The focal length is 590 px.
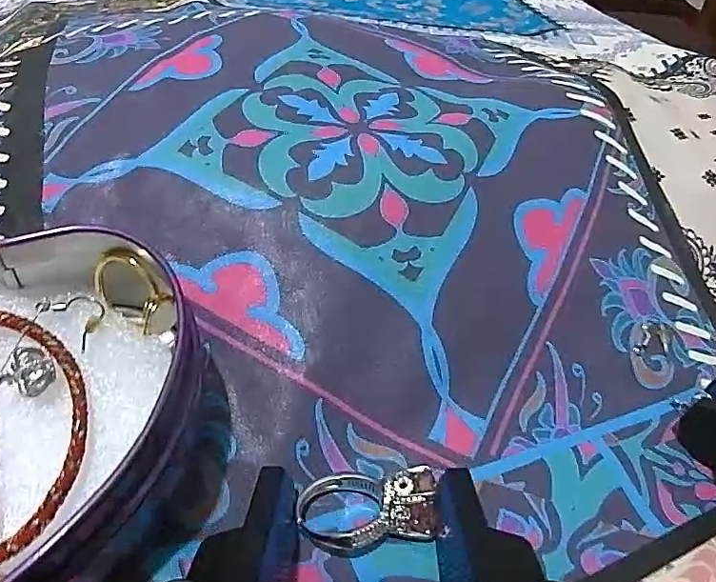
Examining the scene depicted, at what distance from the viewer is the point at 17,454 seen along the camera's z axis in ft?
0.31

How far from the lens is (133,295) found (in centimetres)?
11.8

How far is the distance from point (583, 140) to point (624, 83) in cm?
5.6

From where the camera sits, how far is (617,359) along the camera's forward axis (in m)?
0.15

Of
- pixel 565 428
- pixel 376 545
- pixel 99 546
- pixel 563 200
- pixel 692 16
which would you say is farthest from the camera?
pixel 692 16

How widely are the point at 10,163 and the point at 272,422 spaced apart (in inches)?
4.37

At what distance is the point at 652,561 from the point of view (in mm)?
116

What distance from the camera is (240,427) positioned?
0.13m

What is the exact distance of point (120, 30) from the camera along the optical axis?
19.3 cm

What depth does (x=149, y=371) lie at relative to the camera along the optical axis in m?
0.11

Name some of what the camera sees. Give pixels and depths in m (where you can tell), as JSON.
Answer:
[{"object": "braided red-and-gold bracelet", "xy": [63, 413]}, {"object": "silver ring", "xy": [367, 511]}, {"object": "heart-shaped purple tin", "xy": [177, 413], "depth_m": 0.099}, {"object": "silver charm", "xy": [29, 372], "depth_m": 0.105}]

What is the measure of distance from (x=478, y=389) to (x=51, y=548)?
0.10m

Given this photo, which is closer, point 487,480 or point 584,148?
point 487,480

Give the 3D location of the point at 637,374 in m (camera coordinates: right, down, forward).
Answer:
(0.081, 0.023, 0.154)

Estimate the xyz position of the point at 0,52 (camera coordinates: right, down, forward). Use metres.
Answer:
(-0.141, -0.098, 0.188)

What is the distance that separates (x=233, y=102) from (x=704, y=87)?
9.43 inches

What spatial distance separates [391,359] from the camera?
142 millimetres

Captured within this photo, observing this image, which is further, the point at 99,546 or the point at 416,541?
the point at 416,541
